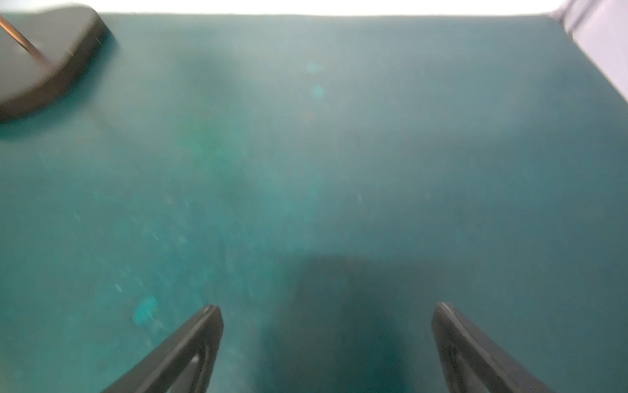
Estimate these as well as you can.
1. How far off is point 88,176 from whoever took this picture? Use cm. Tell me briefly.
From the lens, point 88,176 is about 20.4 centimetres away.
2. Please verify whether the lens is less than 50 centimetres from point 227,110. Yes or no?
yes
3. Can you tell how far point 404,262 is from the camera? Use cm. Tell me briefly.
In camera coordinates, point 404,262 has a depth of 15.6 centimetres.
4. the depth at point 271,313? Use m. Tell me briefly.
The camera is separated from point 271,313 by 0.143 metres.
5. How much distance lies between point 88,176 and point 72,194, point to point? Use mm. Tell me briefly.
The distance of point 88,176 from point 72,194 is about 19 millimetres.
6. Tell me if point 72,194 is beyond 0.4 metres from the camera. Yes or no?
no
